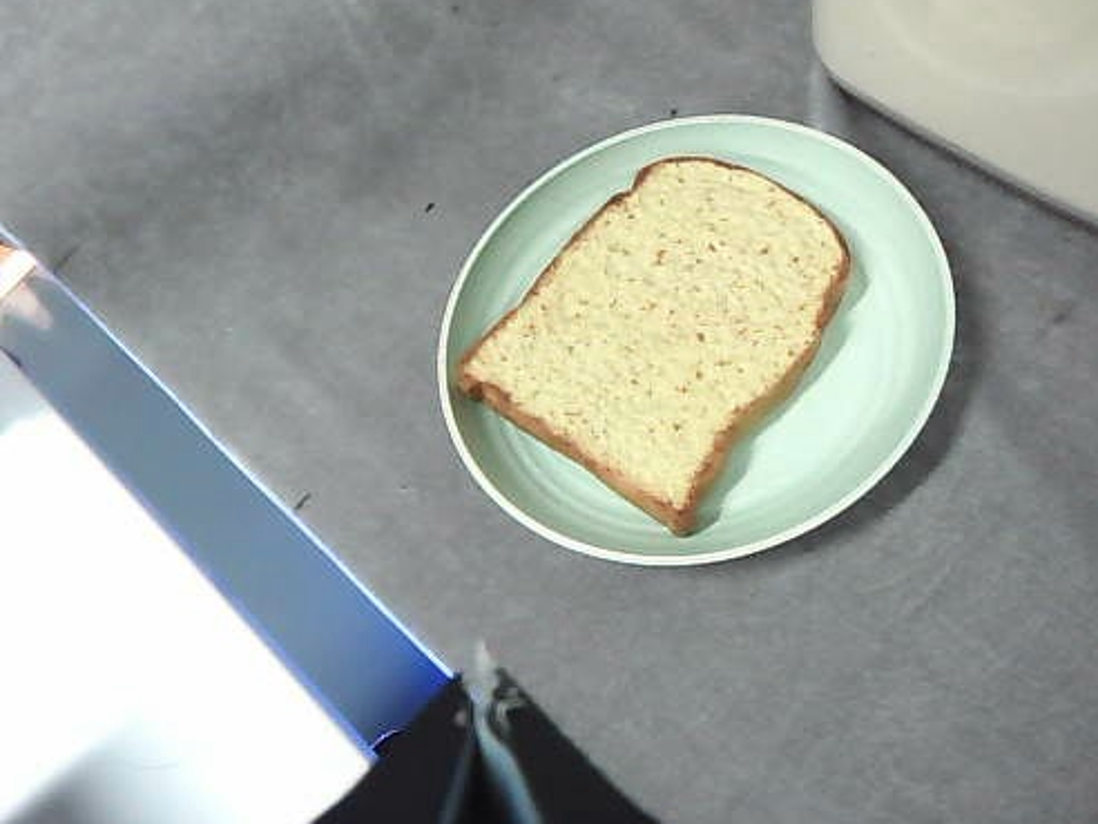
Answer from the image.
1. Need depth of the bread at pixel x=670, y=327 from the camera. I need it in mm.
399mm
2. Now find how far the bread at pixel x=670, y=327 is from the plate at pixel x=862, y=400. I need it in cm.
7.8cm
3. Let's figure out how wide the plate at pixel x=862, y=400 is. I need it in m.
0.197m
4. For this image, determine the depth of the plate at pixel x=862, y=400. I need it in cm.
38.4cm
